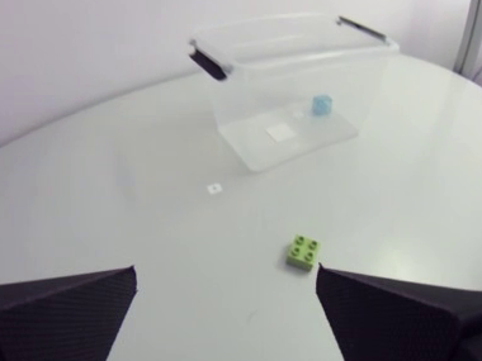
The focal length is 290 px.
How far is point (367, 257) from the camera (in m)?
0.320
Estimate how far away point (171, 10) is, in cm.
52.1
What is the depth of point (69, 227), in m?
0.382
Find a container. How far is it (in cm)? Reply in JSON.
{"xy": [291, 88], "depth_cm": 32.9}
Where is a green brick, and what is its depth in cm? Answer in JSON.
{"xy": [305, 251], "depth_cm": 31.8}
